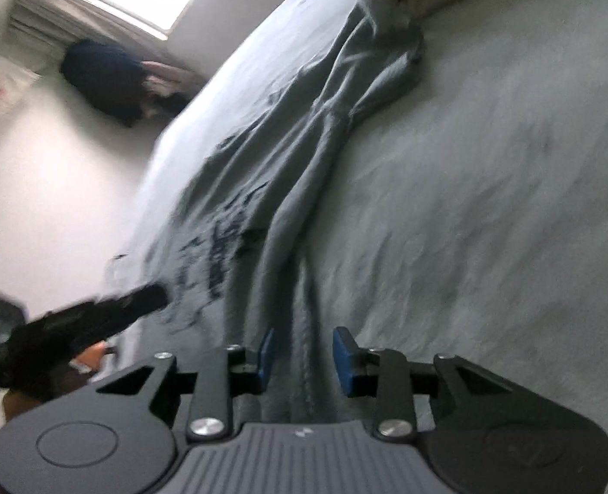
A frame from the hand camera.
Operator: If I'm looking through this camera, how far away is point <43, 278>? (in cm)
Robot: Around 129.1 cm.
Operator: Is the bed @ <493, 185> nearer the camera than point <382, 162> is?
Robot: Yes
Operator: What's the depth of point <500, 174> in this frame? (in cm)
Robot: Roughly 12.1 cm.
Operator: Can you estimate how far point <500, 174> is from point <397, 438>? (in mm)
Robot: About 118 mm, straight-line.
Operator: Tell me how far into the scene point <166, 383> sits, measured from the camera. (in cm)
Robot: Looks like 7.4 cm.
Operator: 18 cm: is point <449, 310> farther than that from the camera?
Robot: No
